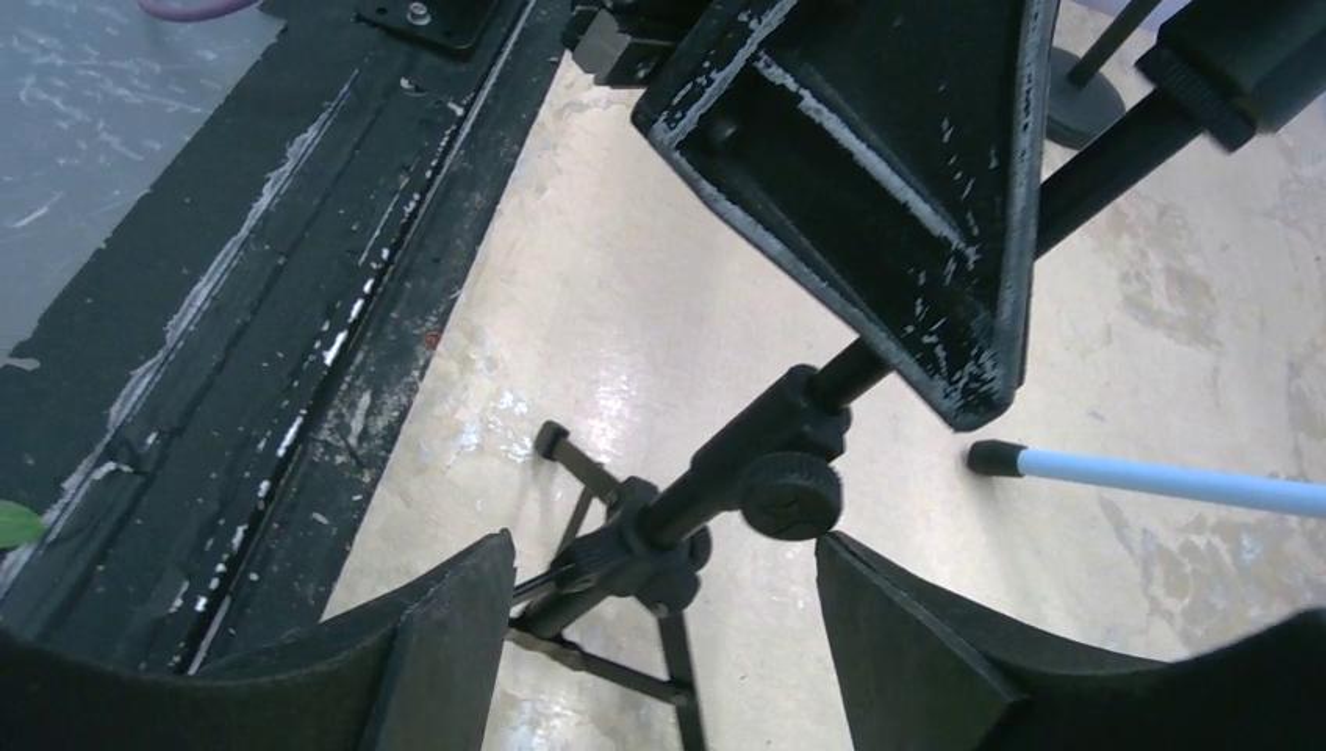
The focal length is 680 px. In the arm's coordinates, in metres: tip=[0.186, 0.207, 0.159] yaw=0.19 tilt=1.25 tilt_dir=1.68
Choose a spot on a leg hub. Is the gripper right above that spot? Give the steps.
Leg hub: at (673, 540)
Where the gripper would land: (622, 596)
Gap right in the picture ~ 0.011 m
Gap up in the picture ~ 0.012 m
Picture right, in the arm's axes = (cos(yaw), sin(yaw)) = (cos(0.19), sin(0.19)) = (0.982, 0.189)
Picture up, in the arm's axes = (-sin(yaw), cos(yaw)) = (-0.189, 0.982)
Move = gap right * picture right + gap up * picture up = 0.011 * (0.982, 0.189) + 0.012 * (-0.189, 0.982) = (0.009, 0.014) m
Target = tip + move = (0.186, 0.207) + (0.009, 0.014) = (0.195, 0.221) m
Length of the move = sqrt(0.009**2 + 0.014**2) = 0.017 m
Lined up (within 0.02 m)? 0.017 < 0.02, so yes
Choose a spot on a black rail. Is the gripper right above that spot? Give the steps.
Black rail: at (313, 312)
Where the gripper would land: (622, 596)
Gap right in the picture ~ -0.130 m
Gap up in the picture ~ 0.142 m
Picture right, in the arm's axes = (cos(yaw), sin(yaw)) = (cos(0.19), sin(0.19)) = (0.982, 0.189)
Picture up, in the arm's axes = (-sin(yaw), cos(yaw)) = (-0.189, 0.982)
Move = gap right * picture right + gap up * picture up = -0.130 * (0.982, 0.189) + 0.142 * (-0.189, 0.982) = (-0.154, 0.115) m
Target = tip + move = (0.186, 0.207) + (-0.154, 0.115) = (0.032, 0.322) m
Length of the move = sqrt((-0.154)**2 + 0.115**2) = 0.192 m
Lined up (within 0.02 m)? 0.192 >= 0.02, so no
